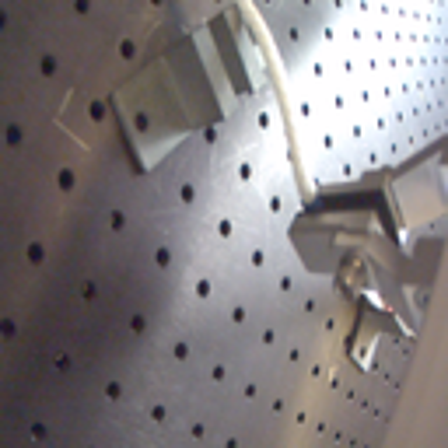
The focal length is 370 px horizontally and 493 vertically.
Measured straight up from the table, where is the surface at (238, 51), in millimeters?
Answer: 27 mm
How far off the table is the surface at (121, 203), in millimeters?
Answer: 0 mm
